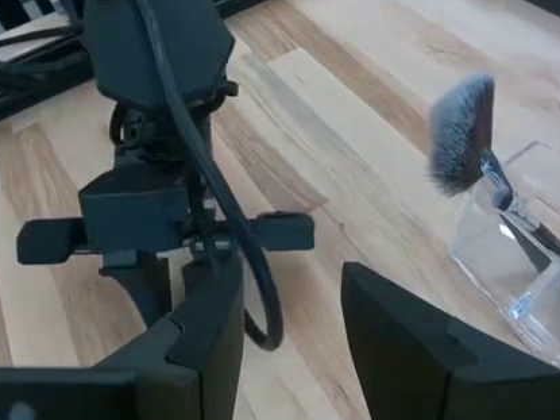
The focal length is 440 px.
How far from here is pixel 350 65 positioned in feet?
1.441

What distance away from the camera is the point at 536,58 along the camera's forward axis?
1.376ft

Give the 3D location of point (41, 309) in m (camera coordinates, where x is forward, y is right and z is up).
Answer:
(0.317, -0.178, -0.075)

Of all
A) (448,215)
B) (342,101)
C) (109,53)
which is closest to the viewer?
(109,53)

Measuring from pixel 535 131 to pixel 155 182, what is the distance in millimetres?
313

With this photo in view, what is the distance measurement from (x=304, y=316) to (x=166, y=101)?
173 mm

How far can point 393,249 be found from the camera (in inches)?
12.66

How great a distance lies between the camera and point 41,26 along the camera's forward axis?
53.4 centimetres

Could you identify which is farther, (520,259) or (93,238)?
(520,259)

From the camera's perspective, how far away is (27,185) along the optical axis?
38.9 cm

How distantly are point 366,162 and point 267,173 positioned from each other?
0.268 feet

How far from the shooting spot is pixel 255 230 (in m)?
0.264

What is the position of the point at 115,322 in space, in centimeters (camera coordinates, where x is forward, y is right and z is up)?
(30.7, -11.7, -8.0)

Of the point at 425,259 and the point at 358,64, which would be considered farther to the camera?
the point at 358,64

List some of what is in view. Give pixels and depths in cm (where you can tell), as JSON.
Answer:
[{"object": "clear tray", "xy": [545, 257]}, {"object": "fan brush", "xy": [460, 126], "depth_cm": 21.0}]

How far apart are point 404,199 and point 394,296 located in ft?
0.884

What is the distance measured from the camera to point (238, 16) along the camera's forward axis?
1.671 feet

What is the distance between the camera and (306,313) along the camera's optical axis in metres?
0.300
